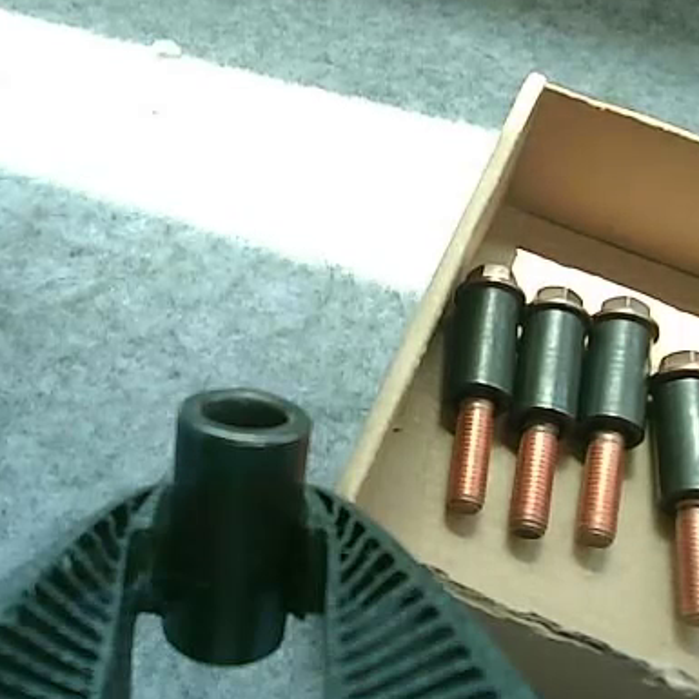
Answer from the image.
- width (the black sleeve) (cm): 2.1
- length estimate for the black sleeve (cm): 3.9
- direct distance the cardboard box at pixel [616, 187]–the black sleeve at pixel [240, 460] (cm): 19.7
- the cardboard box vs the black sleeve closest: black sleeve
